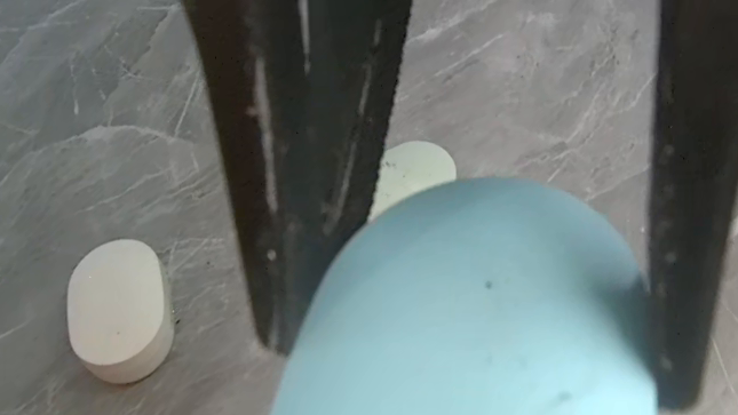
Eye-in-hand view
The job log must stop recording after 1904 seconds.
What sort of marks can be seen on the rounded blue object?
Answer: It has a few small dark specks on its otherwise smooth surface.
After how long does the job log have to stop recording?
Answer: The job log must stop recording after 1904 seconds.
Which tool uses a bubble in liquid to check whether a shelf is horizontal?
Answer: A spirit level
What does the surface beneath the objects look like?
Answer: It is a grey, marble-look surface with pale veins running through it.
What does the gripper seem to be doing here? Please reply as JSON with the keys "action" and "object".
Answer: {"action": "grasping or holding", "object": "rounded light blue object"}
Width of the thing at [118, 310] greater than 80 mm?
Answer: no
